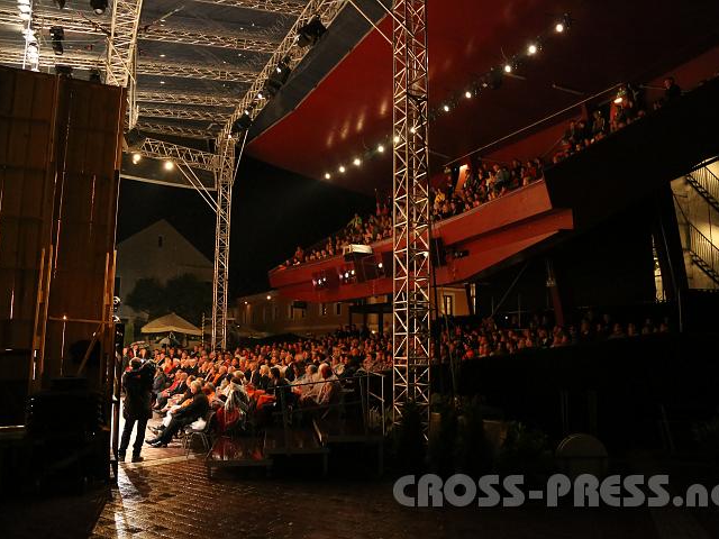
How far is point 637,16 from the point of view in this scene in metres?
13.5

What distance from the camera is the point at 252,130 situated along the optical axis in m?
25.2

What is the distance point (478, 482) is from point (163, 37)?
572 inches

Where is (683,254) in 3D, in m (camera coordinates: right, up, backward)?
(8.20, 0.39, -15.62)

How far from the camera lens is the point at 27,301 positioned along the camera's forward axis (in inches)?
360

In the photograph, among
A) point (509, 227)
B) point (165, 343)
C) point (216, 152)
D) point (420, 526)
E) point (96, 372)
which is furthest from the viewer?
point (165, 343)

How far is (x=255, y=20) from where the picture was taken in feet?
55.2

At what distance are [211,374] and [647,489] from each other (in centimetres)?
1105

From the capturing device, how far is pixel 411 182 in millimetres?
10867

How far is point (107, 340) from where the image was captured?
375 inches

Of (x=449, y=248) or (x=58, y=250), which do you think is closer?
(x=58, y=250)

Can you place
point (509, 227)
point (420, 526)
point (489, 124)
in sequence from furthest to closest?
point (489, 124), point (509, 227), point (420, 526)

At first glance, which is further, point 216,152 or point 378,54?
point 216,152

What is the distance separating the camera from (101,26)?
15983mm

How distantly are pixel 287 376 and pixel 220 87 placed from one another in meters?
11.3

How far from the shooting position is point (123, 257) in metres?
38.3

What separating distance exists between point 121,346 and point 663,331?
943cm

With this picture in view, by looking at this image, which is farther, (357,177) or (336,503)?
(357,177)

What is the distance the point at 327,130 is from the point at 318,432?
16343mm

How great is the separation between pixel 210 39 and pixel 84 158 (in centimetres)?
869

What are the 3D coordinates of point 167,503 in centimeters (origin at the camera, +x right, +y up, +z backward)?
(-211, -258, -686)

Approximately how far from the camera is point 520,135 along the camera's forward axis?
19.5 m

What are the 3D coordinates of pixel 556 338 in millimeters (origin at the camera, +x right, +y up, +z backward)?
(4098, -1435, -12854)
